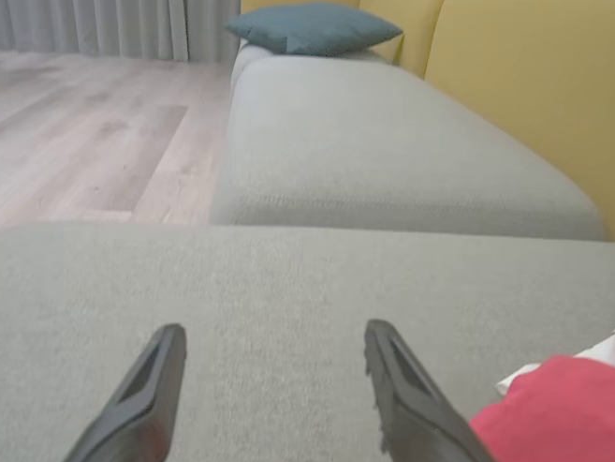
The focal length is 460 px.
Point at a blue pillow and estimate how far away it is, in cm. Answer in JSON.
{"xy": [313, 29], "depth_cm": 152.8}
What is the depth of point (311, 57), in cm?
151.5
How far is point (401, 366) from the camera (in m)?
0.09
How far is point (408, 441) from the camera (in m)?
0.08
